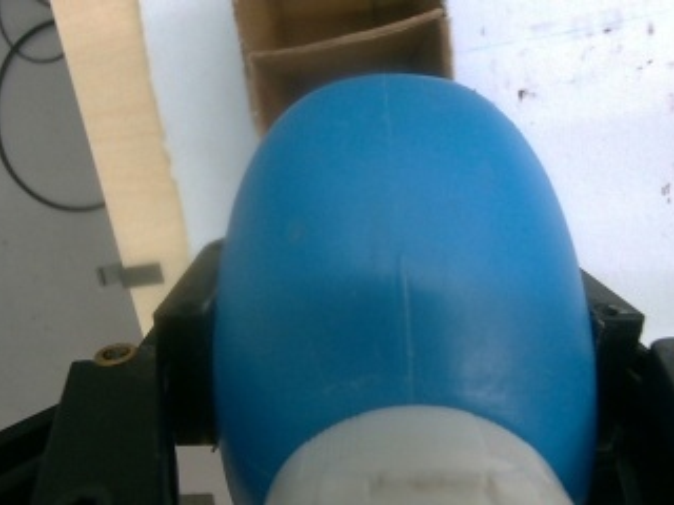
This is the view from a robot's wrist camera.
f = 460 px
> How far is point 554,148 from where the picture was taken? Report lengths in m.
The distance from the camera to point 554,148 is 0.378 m.
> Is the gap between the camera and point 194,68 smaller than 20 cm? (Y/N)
N
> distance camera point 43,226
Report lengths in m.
In this image, the depth of point 43,226 is roughly 1.142 m.
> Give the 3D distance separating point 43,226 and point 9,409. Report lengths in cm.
From point 43,226 to point 9,409 it is 57.4 cm.
